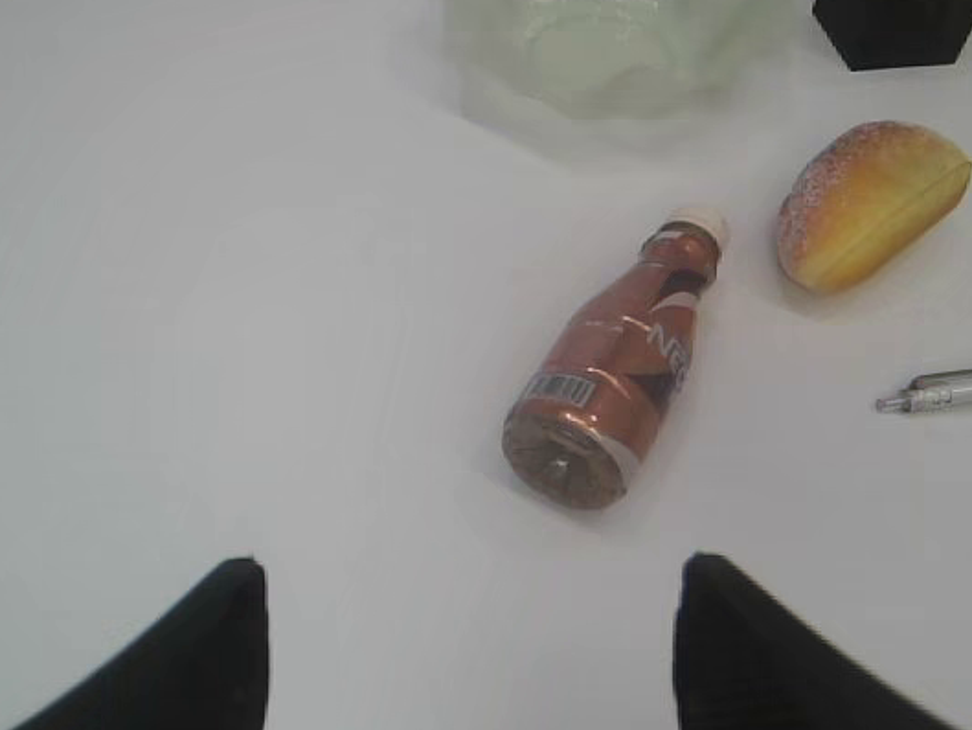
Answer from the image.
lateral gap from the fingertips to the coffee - right: 5.9 centimeters
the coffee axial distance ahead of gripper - 23.8 centimeters
